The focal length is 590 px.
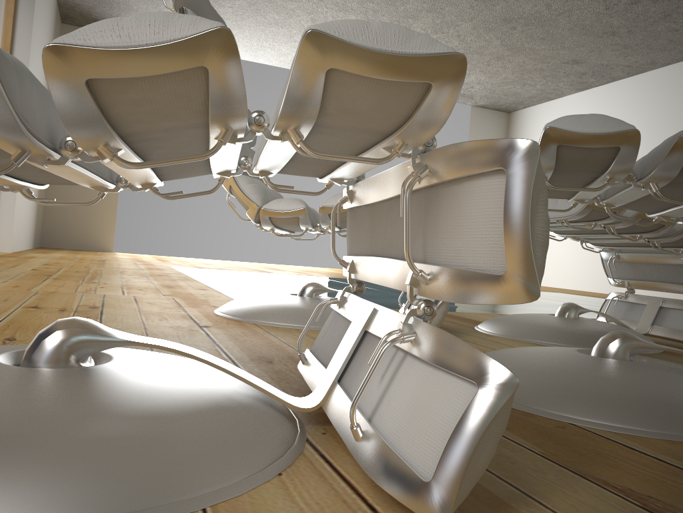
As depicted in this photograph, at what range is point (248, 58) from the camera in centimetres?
713

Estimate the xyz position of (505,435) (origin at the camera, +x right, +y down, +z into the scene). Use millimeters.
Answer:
(200, 238, 719)

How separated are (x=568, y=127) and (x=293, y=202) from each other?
0.87 m

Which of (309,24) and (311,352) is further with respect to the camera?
(309,24)

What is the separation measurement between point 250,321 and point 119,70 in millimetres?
1227

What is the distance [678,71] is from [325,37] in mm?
6834

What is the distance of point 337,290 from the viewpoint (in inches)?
70.2

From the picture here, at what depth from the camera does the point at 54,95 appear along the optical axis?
39 centimetres

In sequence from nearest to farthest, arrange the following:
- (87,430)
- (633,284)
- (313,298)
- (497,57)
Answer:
(87,430) → (313,298) → (633,284) → (497,57)

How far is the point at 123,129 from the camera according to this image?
0.46 meters

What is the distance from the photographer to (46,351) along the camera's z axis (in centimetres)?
60

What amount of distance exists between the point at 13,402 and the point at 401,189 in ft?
1.26

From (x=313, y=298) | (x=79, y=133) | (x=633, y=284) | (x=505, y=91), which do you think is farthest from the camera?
(x=505, y=91)

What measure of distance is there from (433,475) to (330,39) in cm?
32

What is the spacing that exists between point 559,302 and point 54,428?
153 inches

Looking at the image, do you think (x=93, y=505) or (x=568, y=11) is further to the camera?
(x=568, y=11)

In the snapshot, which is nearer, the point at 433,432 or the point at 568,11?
the point at 433,432

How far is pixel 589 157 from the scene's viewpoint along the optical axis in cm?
82

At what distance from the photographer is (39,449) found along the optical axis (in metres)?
0.44

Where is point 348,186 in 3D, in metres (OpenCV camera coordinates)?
(0.01, -0.07, 0.85)

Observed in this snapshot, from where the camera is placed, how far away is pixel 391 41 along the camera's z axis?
16.9 inches

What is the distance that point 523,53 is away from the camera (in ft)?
20.4

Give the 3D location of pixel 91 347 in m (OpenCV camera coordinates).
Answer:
(-0.26, 0.11, 0.62)
